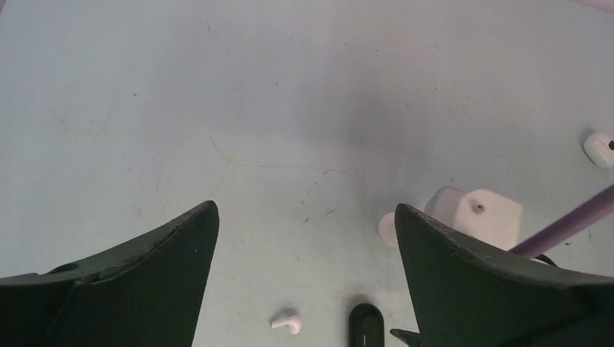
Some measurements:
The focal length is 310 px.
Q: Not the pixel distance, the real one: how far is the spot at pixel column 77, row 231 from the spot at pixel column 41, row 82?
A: About 16.4cm
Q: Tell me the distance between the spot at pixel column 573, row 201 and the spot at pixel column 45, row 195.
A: About 67.7cm
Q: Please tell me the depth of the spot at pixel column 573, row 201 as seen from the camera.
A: About 46.5cm
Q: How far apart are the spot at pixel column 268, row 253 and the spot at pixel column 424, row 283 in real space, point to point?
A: About 25.6cm
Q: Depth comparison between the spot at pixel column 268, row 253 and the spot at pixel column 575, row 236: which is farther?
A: The spot at pixel column 575, row 236
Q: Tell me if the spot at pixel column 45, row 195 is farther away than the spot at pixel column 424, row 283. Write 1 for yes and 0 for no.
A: 1
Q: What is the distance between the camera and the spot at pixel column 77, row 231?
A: About 29.9cm
